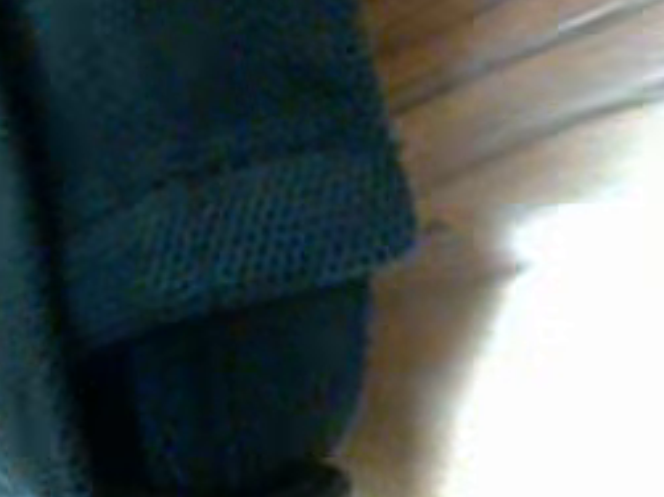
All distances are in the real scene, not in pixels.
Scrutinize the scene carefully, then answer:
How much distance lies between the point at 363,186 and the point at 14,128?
0.04m

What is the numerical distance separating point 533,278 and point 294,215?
0.03 meters

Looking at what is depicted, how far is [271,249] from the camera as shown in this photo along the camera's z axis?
0.08m

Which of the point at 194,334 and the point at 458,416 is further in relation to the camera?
the point at 458,416

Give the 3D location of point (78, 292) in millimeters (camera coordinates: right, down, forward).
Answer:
(-27, 5, 88)

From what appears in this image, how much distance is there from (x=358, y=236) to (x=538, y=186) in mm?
21

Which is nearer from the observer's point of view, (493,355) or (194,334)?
(194,334)

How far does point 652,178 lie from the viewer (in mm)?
89

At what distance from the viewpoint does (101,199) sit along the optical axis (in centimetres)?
8.8

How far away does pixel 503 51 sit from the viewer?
0.281 ft

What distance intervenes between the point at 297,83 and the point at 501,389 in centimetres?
4.8

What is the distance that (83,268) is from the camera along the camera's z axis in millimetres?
88

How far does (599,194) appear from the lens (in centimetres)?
9.1

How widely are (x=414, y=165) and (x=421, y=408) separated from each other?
0.04 m

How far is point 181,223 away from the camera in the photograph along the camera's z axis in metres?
0.08

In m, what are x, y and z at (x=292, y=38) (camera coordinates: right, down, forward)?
(-0.004, -0.020, 0.083)

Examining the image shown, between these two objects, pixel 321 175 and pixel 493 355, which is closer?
pixel 321 175

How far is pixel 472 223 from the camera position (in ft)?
0.32

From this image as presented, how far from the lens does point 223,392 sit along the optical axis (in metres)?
0.08

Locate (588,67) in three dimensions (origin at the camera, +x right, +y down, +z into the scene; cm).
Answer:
(2.4, -1.7, 8.4)

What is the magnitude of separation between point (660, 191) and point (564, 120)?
1.2 cm
